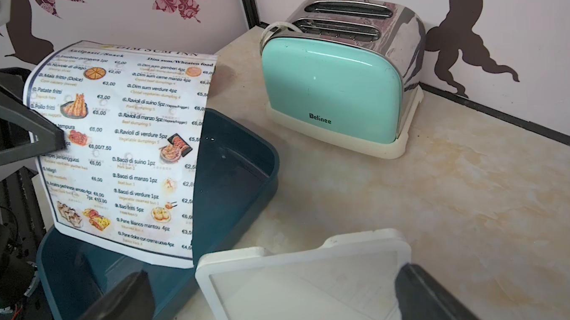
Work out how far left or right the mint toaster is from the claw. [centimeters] Should be 9.6cm to the right.
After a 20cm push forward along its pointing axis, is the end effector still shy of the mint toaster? yes
